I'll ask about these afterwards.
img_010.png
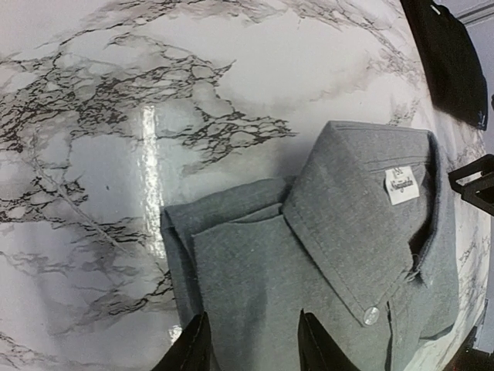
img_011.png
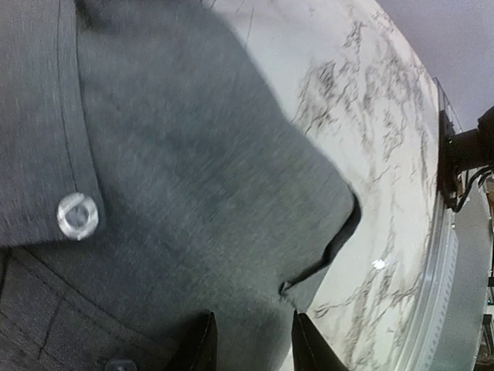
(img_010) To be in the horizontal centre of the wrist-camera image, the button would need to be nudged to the left.
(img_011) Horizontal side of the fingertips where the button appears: left
